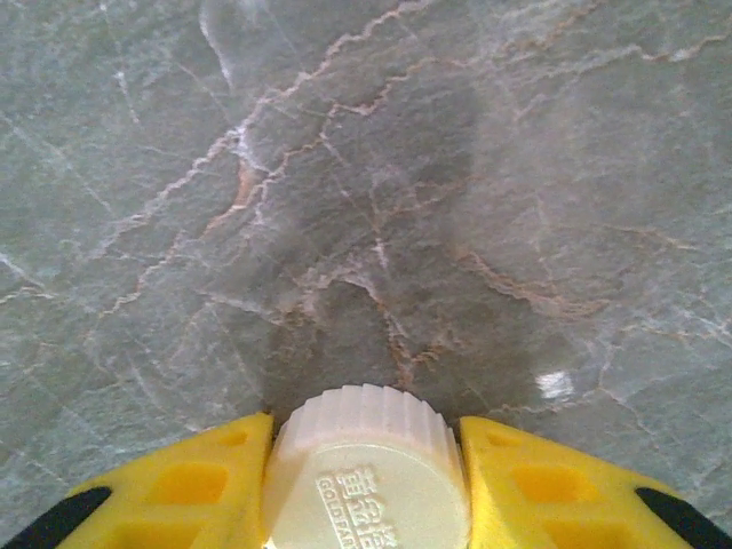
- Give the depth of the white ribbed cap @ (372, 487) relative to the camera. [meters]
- 0.079 meters
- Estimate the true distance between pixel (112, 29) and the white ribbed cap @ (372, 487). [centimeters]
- 9.1 centimeters
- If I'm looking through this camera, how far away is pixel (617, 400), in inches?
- 3.6 inches
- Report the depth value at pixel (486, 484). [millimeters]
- 68 millimeters
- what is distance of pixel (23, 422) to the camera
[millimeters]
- 98 millimeters
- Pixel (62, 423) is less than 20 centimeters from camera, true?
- Yes
